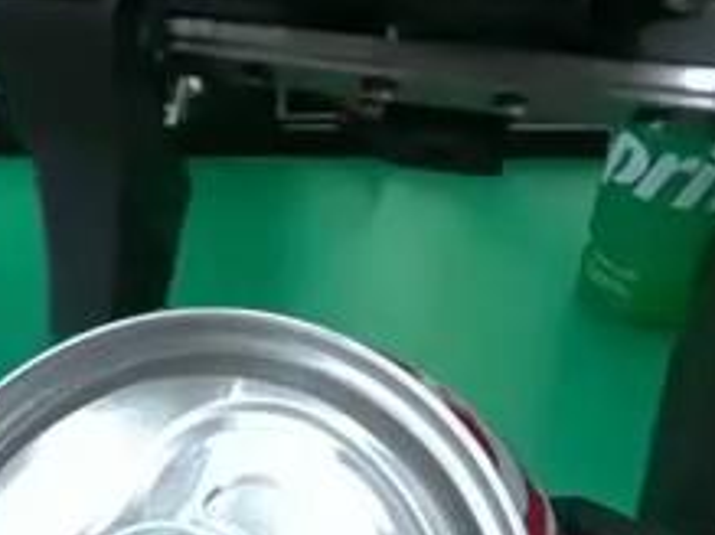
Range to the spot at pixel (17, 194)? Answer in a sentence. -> The distance between the lens and the spot at pixel (17, 194) is 0.617 m.
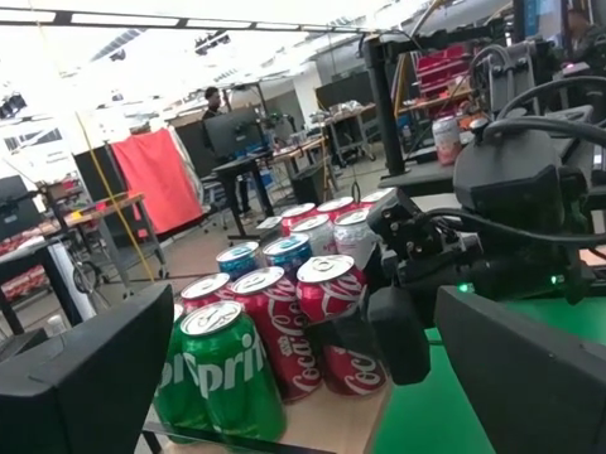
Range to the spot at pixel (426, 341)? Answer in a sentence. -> The distance between the lens and the spot at pixel (426, 341) is 0.295 m.
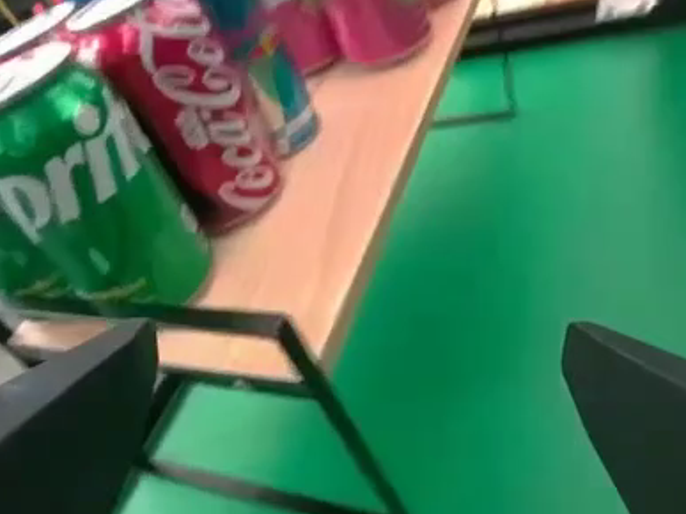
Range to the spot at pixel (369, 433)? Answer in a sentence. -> The distance between the lens and the spot at pixel (369, 433) is 0.365 m.
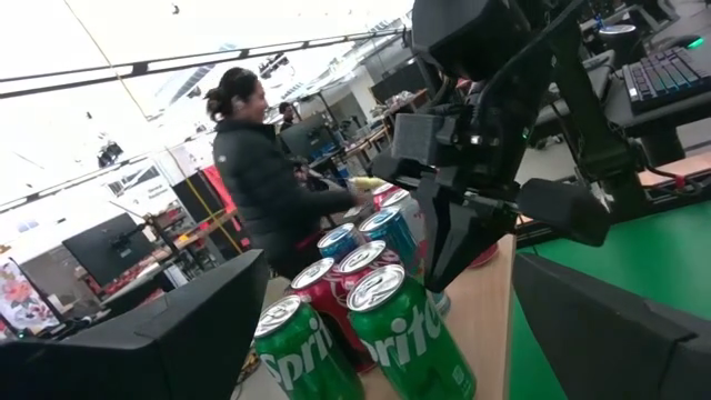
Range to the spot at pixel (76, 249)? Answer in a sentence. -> The distance between the lens and the spot at pixel (76, 249) is 2.503 m.
